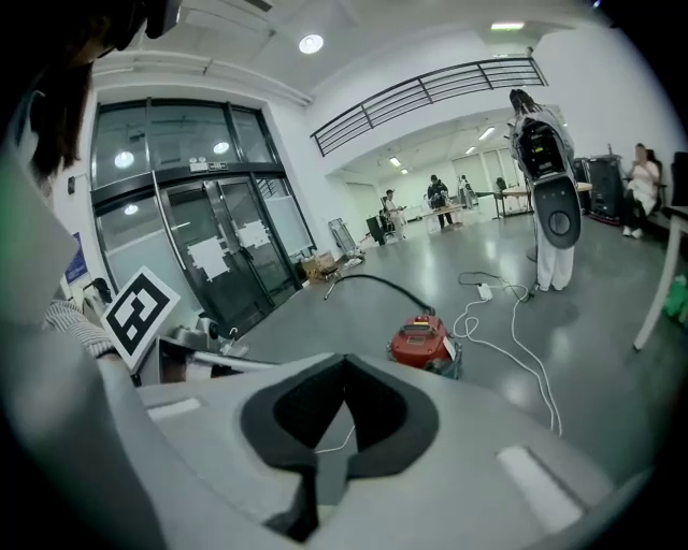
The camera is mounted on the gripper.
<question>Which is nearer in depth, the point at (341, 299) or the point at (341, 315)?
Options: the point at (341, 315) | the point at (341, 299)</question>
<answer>the point at (341, 315)</answer>
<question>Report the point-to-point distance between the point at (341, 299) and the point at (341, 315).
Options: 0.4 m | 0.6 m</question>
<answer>0.4 m</answer>
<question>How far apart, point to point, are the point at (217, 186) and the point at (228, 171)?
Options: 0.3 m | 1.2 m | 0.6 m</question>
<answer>0.3 m</answer>
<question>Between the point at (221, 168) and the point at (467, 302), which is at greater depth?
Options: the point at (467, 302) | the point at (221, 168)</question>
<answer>the point at (221, 168)</answer>
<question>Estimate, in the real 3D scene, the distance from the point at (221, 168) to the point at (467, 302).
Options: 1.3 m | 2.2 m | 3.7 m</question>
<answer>3.7 m</answer>
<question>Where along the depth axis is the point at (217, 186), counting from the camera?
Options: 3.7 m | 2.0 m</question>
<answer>2.0 m</answer>
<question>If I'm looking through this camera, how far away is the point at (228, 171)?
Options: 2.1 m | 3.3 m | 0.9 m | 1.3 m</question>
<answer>2.1 m</answer>
